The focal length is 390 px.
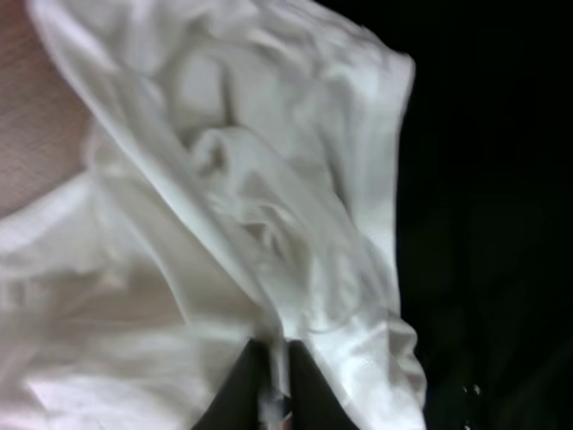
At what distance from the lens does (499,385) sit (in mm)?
226

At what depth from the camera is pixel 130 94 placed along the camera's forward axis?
0.520ft

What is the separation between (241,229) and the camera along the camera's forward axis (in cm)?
17.1

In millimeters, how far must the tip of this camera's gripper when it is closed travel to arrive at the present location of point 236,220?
84

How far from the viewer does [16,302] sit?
19.6 cm

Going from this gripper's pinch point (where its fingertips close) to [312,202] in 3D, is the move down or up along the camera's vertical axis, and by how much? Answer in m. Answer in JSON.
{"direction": "up", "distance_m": 0.040}

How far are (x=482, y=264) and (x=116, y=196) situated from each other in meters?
0.184

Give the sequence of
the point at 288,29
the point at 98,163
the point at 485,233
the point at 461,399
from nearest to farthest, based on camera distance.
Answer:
the point at 288,29, the point at 98,163, the point at 485,233, the point at 461,399

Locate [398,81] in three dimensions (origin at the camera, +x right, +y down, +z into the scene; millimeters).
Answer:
(46, -54, 158)

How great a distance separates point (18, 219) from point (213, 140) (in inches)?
4.17

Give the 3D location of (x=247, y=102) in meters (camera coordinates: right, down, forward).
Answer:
(-0.016, -0.047, 0.161)

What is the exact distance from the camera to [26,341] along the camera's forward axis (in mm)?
197

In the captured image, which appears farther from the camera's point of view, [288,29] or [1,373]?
[1,373]

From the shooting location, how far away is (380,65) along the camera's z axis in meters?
0.154

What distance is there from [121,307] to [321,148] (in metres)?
0.124

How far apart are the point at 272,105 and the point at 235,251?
0.065m

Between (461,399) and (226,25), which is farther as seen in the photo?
(461,399)

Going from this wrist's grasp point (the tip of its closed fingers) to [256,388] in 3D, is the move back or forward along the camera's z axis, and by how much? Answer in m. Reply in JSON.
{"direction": "back", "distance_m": 0.026}

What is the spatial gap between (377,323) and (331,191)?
0.222 feet

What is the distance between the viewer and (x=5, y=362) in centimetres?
20.0

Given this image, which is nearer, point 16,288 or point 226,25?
point 226,25

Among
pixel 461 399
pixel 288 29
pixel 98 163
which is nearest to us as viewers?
pixel 288 29

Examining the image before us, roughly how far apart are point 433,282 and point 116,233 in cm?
16.2

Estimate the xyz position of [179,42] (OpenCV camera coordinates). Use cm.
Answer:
(-4.3, -7.0, 15.5)

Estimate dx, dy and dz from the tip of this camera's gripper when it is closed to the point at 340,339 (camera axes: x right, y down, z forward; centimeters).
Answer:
(2.7, 2.4, 8.8)

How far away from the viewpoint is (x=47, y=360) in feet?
0.644

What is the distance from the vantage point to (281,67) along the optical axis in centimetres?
15.8
